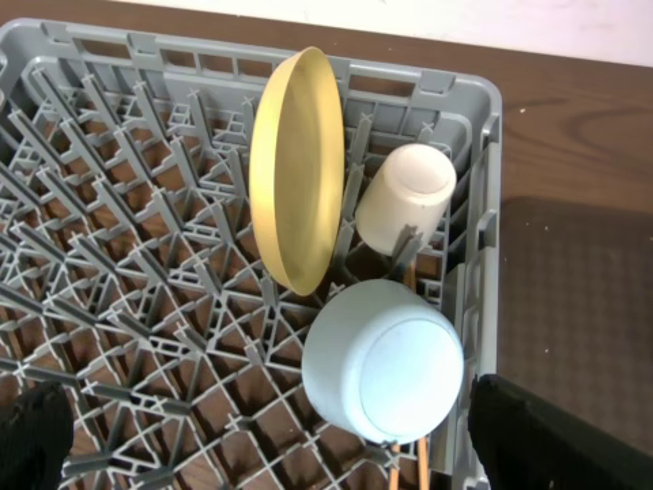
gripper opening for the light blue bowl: 4.3 inches
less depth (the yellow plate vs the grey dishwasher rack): The yellow plate
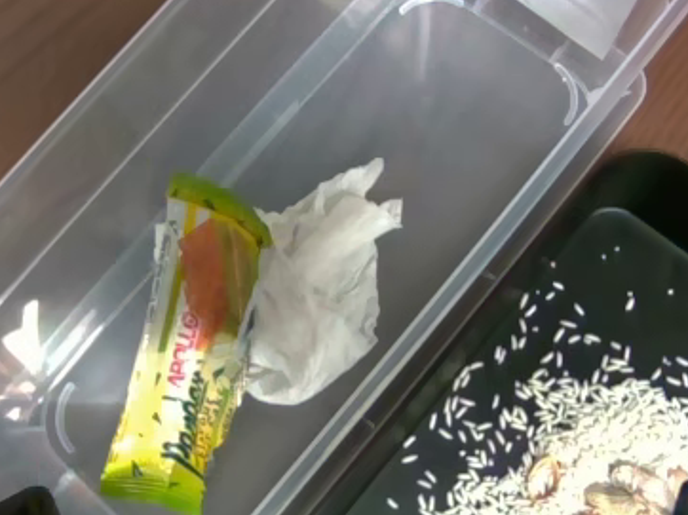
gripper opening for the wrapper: 1.6 inches
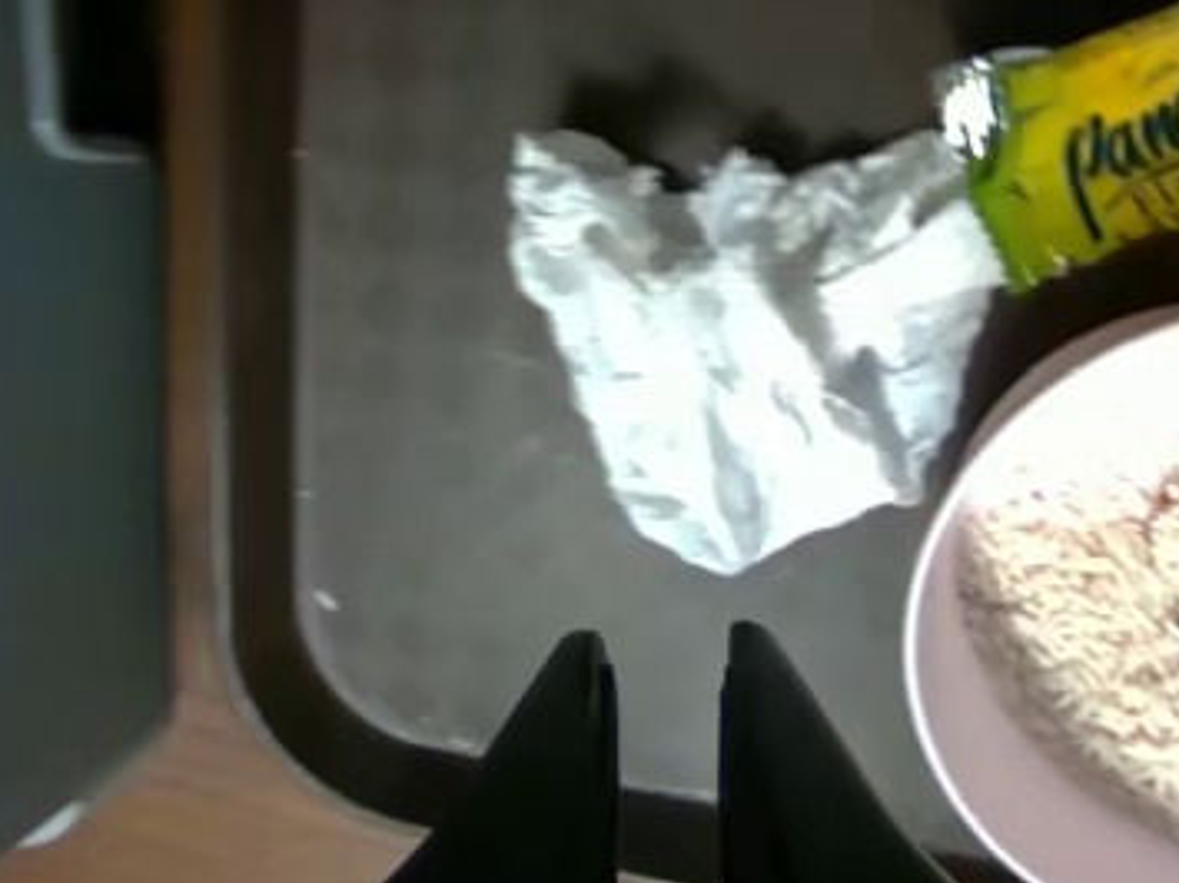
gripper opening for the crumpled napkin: 3.2 inches
